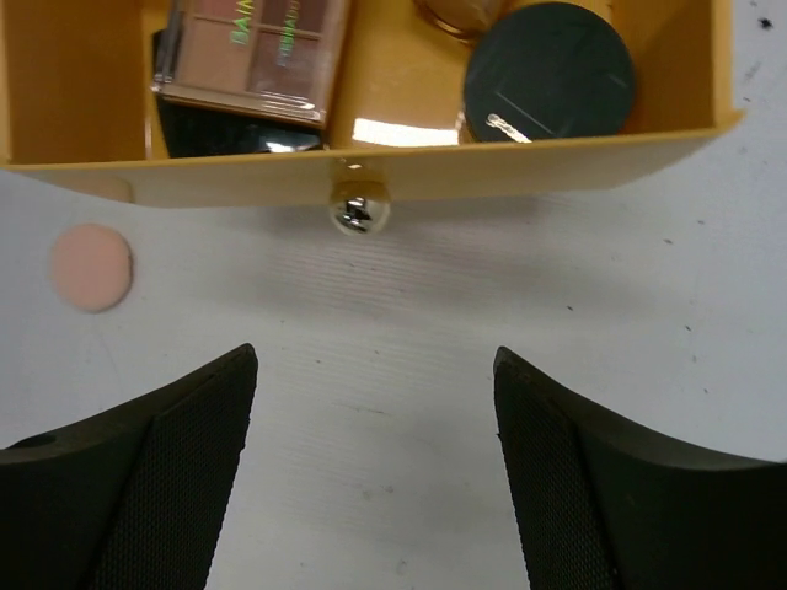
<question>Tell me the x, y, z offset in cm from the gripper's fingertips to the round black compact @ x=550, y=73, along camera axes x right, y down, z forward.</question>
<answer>[6.4, -10.0, 2.5]</answer>
